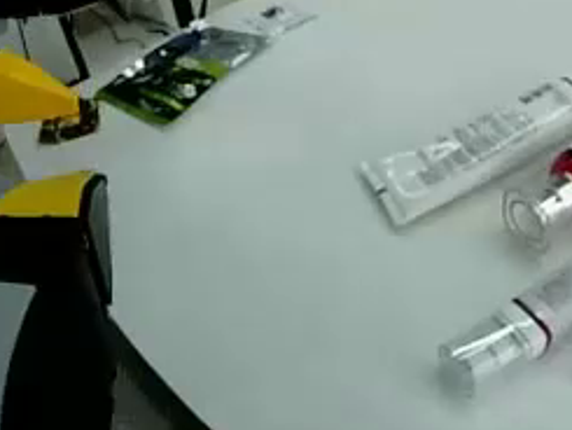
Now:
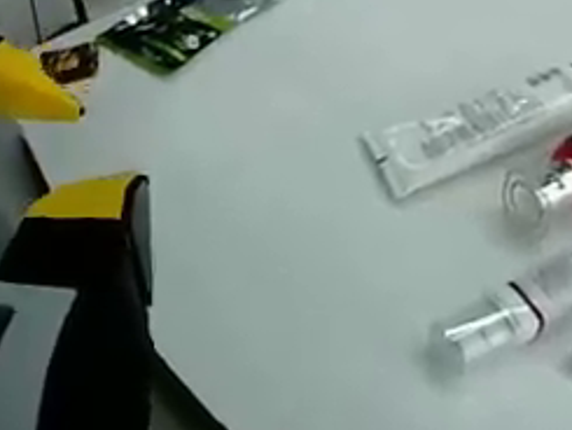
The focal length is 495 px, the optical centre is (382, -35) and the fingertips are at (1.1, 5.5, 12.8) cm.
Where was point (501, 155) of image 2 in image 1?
[499, 176]
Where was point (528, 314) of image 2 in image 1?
[534, 328]
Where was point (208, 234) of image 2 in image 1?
[214, 275]
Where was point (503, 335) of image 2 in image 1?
[512, 351]
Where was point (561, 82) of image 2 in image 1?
[553, 97]
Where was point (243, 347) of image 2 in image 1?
[255, 381]
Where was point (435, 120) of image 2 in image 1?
[431, 147]
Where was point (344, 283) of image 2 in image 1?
[350, 313]
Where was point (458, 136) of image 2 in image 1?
[455, 161]
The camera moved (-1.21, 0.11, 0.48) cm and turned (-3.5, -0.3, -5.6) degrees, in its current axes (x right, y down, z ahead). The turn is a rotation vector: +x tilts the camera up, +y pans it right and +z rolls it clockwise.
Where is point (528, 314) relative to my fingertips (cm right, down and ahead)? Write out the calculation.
Same point in image 1: (534, 328)
Lens distortion: too large to triangulate
Depth by eye ≈ 17.0 cm
Right of the camera ≈ 6.4 cm
Down from the camera ≈ 15.3 cm
From the fingertips = (right, down, depth) - fingertips = (6.4, 15.3, 17.0) - (1.1, 5.5, 12.8) = (5.3, 9.8, 4.2) cm
If I closed now, would that point be between the fingertips? no
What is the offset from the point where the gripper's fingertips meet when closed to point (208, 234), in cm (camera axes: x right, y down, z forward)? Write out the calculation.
Same point in image 1: (214, 275)
Lens distortion: too large to triangulate
Depth by eye ≈ 23.8 cm
Right of the camera ≈ -9.8 cm
Down from the camera ≈ 15.3 cm
From the fingertips = (right, down, depth) - fingertips = (-9.8, 15.3, 23.8) - (1.1, 5.5, 12.8) = (-10.9, 9.8, 11.0) cm
If I closed now, would that point be between the fingertips? no
